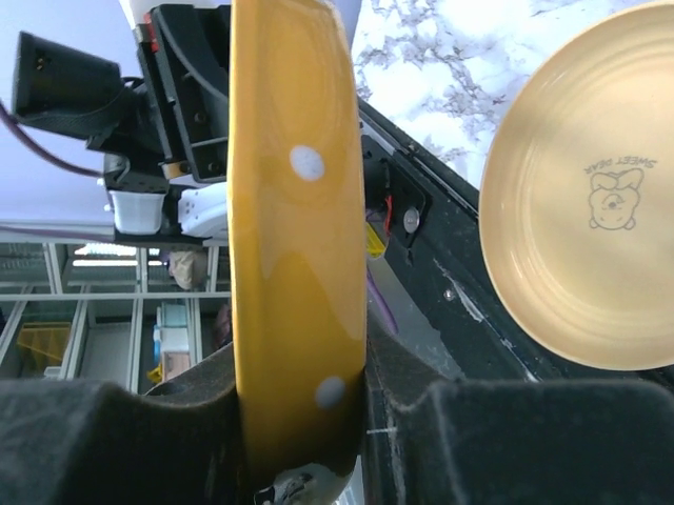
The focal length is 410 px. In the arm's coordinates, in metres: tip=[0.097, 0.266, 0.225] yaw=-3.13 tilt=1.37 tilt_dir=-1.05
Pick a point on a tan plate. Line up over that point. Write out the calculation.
Tan plate: pixel (576, 195)
Where the gripper would land: (658, 307)
Offset right in the picture: about -0.043 m
Offset up in the picture: about 0.076 m
Picture right, in the arm's axes = (cos(yaw), sin(yaw)) = (cos(-3.13), sin(-3.13)) = (-1.000, -0.012)
Picture up, in the arm's axes = (-sin(yaw), cos(yaw)) = (0.012, -1.000)
Move = offset right * picture right + offset up * picture up = -0.043 * (-1.000, -0.012) + 0.076 * (0.012, -1.000) = (0.044, -0.075) m
Goal = tip + move = (0.097, 0.266) + (0.044, -0.075) = (0.141, 0.191) m
Length of the move = sqrt(0.044^2 + (-0.075)^2) = 0.087 m
Already lined up (within 0.02 m)? 0.087 >= 0.02, so no
